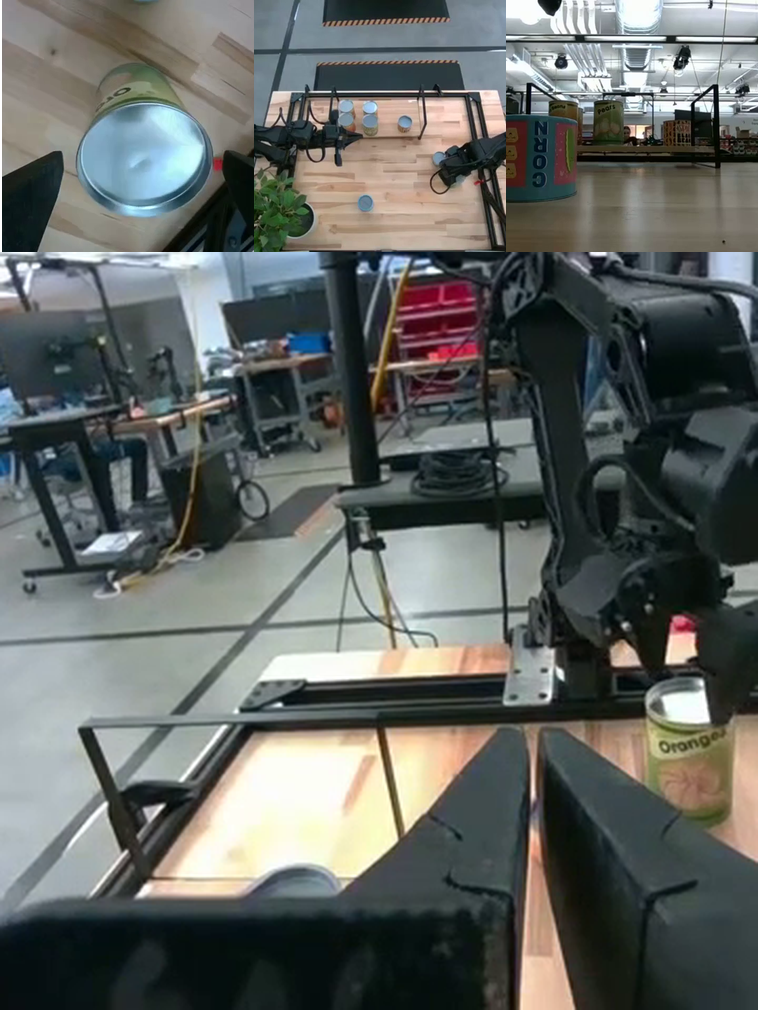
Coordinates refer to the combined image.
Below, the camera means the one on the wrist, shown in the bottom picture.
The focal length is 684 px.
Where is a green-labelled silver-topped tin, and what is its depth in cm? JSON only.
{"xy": [693, 751], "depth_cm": 50.6}
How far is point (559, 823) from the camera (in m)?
0.085
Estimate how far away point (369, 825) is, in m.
0.583
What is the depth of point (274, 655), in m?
2.840
